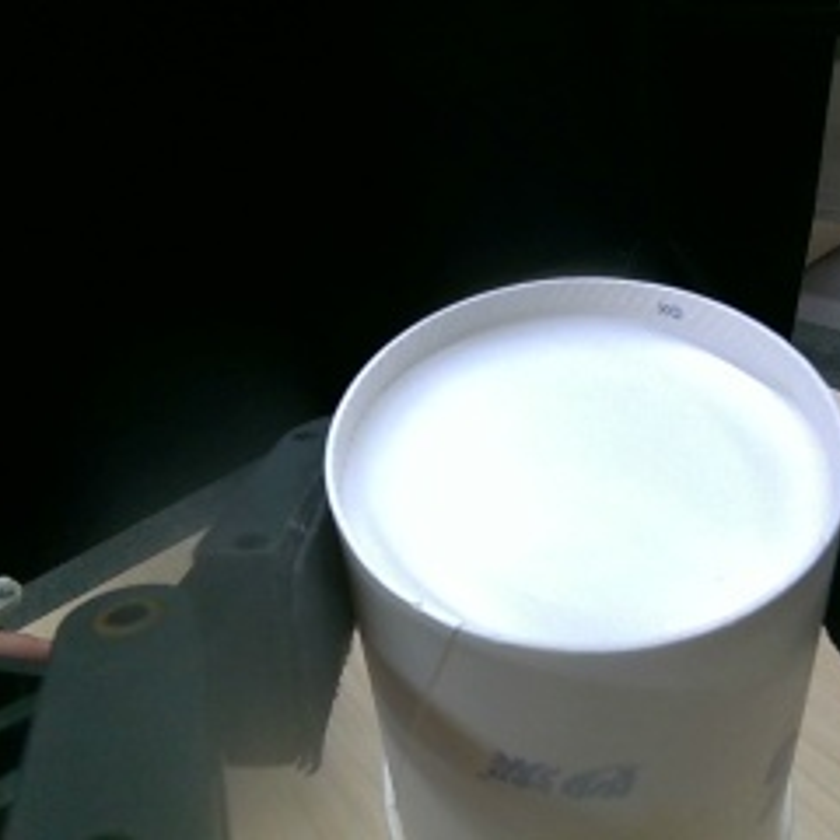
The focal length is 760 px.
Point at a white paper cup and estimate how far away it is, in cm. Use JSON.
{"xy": [589, 470], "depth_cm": 8.4}
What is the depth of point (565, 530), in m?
0.08
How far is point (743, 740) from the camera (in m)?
0.08
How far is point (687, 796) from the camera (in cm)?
7.8
